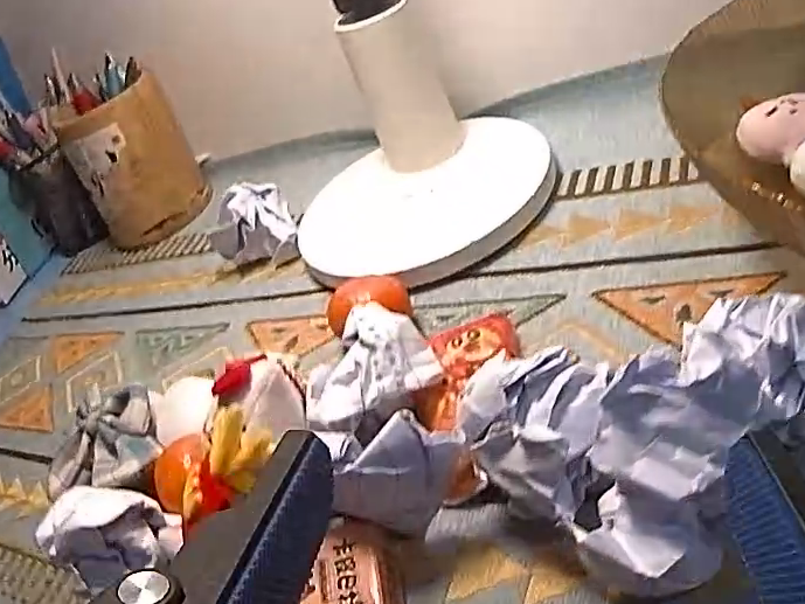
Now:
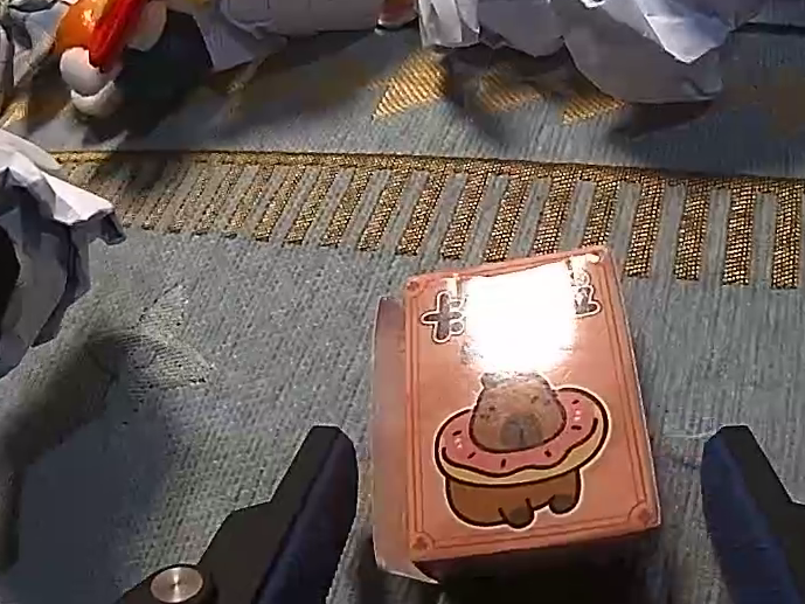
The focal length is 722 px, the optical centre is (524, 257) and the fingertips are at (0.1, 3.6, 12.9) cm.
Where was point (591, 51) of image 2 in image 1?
[593, 567]
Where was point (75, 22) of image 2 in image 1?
[163, 485]
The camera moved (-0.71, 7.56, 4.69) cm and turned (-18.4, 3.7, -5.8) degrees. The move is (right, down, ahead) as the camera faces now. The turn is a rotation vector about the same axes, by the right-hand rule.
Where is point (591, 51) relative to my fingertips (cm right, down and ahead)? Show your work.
Match in image 1: (593, 567)
Lens distortion: too large to triangulate
Depth: about 16.0 cm
Right of the camera: about 1.6 cm
Down from the camera: about -4.7 cm
Offset = (right, down, depth) - fingertips = (1.6, -4.7, 16.0) - (0.1, 3.6, 12.9) = (1.5, -8.3, 3.1) cm
If I closed now, would that point be between the fingertips? no
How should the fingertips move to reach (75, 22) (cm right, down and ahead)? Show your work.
Match in image 1: (163, 485)
Lens distortion: too large to triangulate
Depth: about 21.4 cm
Right of the camera: about -16.2 cm
Down from the camera: about -8.5 cm
Offset = (right, down, depth) - fingertips = (-16.2, -8.5, 21.4) - (0.1, 3.6, 12.9) = (-16.3, -12.1, 8.5) cm
If I closed now, would that point be between the fingertips? no
